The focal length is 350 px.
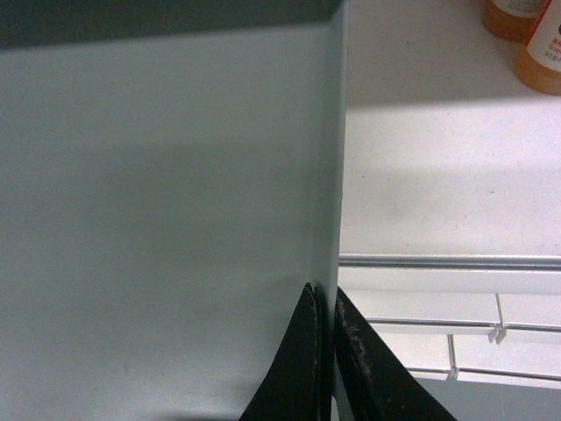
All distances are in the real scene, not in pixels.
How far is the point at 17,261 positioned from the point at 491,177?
0.915 ft

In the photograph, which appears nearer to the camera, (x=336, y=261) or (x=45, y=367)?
(x=336, y=261)

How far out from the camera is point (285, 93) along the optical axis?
5.39 inches

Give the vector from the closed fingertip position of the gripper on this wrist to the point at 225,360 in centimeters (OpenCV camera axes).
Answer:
(-2.8, 2.1, 0.5)

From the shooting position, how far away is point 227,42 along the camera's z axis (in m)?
0.149

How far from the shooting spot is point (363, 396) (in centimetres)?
6.7

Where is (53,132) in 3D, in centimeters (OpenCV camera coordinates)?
(-9.9, -3.6, 14.8)

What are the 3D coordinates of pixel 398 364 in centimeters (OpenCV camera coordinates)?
(2.2, 3.0, 7.0)

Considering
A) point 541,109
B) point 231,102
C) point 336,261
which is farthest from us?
point 541,109

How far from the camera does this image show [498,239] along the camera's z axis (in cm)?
23.1

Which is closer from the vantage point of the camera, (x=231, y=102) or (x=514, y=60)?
(x=231, y=102)

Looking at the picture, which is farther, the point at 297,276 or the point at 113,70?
the point at 113,70

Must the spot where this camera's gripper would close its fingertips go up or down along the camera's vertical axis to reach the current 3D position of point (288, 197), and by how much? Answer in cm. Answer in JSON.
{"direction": "up", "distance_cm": 2.9}

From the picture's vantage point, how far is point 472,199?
0.247 m

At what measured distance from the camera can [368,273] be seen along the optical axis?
0.789 ft

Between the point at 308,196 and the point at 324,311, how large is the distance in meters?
0.044

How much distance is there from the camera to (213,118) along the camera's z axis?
5.45 inches

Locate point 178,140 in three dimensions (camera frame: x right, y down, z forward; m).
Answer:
(-0.042, -0.030, 0.137)

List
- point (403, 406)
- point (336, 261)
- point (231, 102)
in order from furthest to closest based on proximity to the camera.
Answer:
1. point (231, 102)
2. point (336, 261)
3. point (403, 406)

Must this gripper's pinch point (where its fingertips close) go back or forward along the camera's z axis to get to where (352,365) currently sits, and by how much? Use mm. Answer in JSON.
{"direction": "back", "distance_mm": 29}

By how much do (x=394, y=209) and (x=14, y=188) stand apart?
218mm

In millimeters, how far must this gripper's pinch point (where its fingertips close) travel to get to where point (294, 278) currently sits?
12

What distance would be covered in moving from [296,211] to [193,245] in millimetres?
37

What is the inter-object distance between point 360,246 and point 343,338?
17.0cm

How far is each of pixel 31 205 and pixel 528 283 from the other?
278 millimetres

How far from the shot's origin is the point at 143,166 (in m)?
0.135

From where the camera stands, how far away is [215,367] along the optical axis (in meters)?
0.106
